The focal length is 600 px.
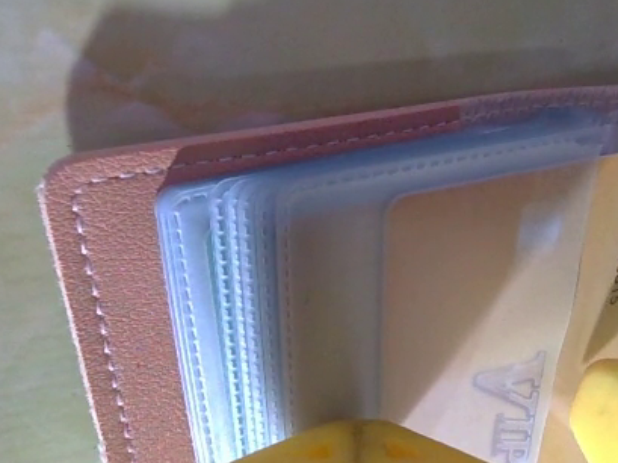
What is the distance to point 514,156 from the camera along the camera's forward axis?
8.3 centimetres

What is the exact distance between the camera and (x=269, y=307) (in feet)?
0.26

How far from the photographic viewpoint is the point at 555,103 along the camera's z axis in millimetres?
96

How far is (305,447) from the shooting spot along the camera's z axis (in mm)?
81

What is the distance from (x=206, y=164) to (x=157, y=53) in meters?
0.01

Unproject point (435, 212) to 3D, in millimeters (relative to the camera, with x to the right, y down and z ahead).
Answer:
(18, -3, 81)

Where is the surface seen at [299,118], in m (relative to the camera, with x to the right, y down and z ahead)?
(-0.001, -0.016, 0.084)

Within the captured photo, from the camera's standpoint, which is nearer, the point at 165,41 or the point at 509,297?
the point at 165,41

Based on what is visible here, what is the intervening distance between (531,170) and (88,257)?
0.06 meters

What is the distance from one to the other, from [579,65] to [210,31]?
0.06 meters

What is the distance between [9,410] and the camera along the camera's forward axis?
8.4 cm

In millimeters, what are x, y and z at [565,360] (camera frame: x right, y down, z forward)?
(47, 24, 105)

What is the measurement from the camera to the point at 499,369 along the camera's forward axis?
9.9 centimetres

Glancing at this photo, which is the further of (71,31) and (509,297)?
(509,297)

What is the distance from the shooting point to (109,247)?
0.08 m

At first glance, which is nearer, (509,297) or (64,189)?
(64,189)

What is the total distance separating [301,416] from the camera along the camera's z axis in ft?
0.28

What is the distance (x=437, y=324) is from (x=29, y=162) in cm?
6.0

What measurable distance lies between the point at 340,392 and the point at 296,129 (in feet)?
0.13

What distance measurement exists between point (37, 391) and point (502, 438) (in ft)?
0.26

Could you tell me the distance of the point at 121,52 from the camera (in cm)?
7.2
